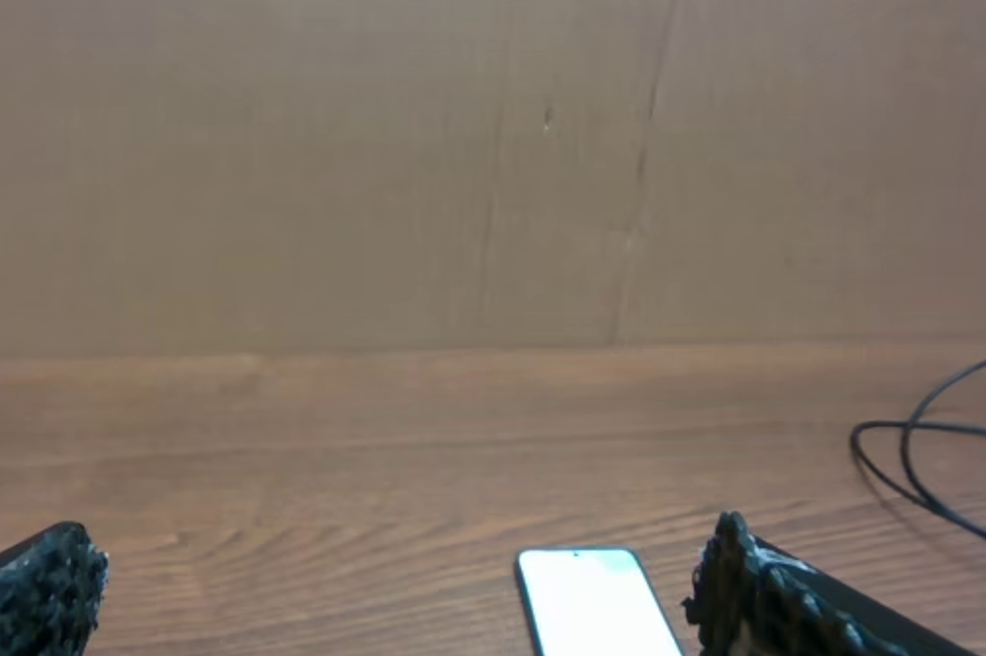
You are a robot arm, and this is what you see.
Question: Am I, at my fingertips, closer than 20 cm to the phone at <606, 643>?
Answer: no

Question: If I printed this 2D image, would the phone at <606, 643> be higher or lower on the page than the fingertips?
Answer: lower

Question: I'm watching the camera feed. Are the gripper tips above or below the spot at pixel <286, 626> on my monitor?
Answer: above

